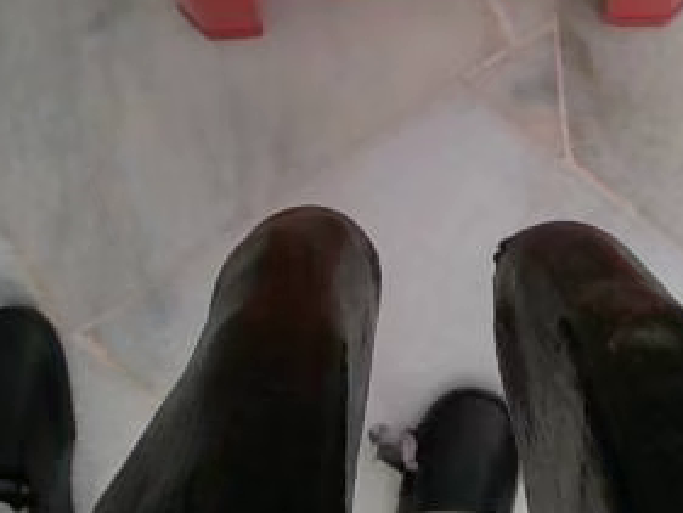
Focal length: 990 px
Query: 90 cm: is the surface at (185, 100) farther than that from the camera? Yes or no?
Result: No.
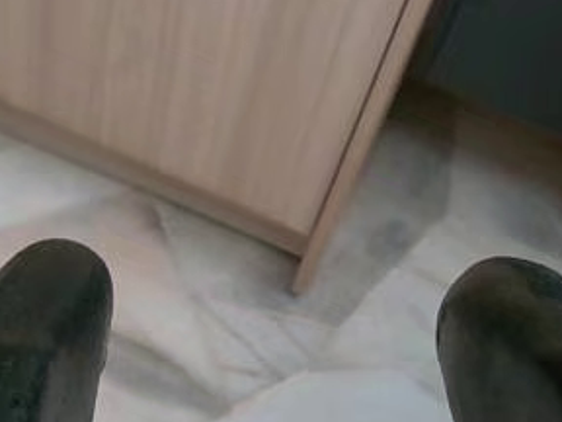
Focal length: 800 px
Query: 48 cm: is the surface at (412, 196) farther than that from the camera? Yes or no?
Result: Yes.
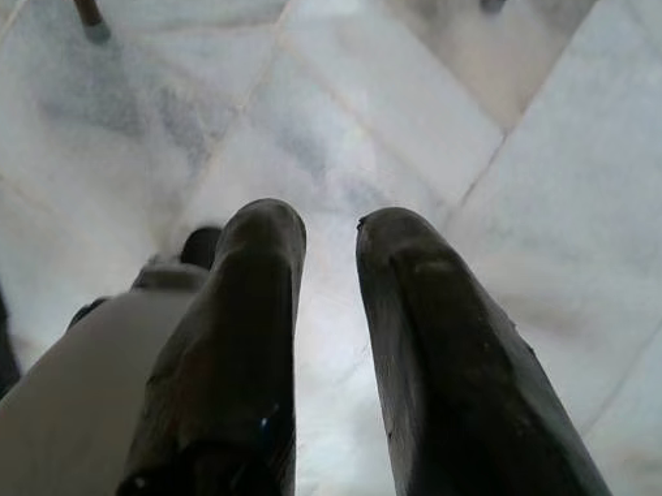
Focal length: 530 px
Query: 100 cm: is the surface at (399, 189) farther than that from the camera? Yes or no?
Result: No.
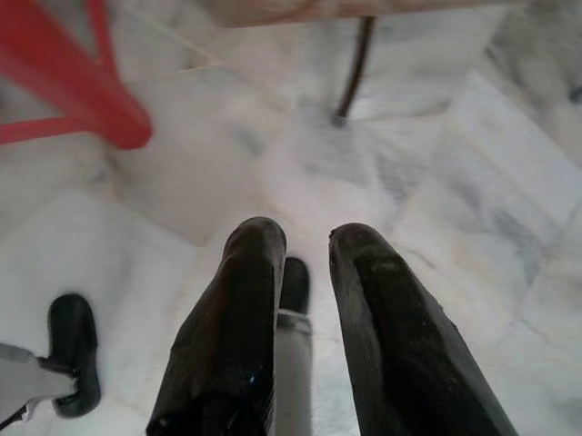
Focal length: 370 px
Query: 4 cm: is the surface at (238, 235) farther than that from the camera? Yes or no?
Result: Yes.
